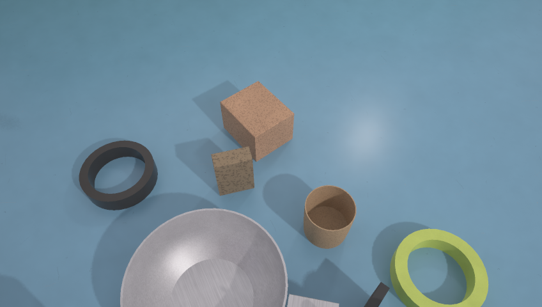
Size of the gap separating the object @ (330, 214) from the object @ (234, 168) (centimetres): 8
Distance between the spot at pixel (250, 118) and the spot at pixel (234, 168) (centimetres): 8
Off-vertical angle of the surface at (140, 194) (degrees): 1
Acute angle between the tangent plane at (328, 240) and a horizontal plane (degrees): 88
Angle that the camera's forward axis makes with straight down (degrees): 36
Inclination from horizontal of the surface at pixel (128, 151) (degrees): 90
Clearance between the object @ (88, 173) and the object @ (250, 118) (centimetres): 12
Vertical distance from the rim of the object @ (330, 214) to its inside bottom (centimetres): 5
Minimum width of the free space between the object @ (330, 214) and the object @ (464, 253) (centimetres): 6
